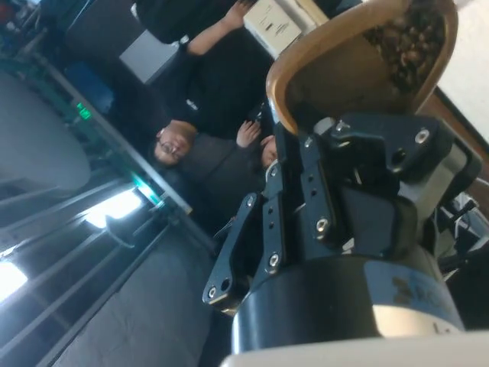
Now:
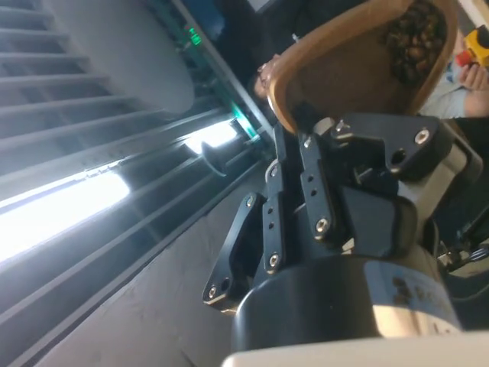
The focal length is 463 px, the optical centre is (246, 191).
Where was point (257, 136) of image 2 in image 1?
[162, 202]
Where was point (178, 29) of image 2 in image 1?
[65, 105]
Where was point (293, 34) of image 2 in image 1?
[188, 100]
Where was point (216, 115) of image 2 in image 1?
[116, 186]
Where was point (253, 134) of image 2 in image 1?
[157, 200]
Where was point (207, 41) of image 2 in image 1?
[97, 115]
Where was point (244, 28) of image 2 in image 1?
[134, 99]
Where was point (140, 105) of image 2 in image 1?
[31, 185]
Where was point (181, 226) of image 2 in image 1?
[92, 308]
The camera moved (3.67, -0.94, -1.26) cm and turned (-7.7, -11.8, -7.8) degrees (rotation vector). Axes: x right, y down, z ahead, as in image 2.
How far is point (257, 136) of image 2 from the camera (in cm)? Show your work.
In image 1: (162, 202)
Lens distortion: small
Corrected for the turn = (162, 202) rotated by (7.7, 11.8, 7.8) degrees = (261, 135)
Disparity in x = 261 - 257 = 4 px, too small to triangulate
Estimated depth ≈ 425.5 cm
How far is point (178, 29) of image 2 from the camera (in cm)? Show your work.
In image 1: (65, 105)
Lens distortion: small
Corrected for the turn = (65, 105) rotated by (7.7, 11.8, 7.8) degrees = (180, 28)
Disparity in x = 180 - 178 = 2 px, too small to triangulate
Estimated depth ≈ 436.0 cm
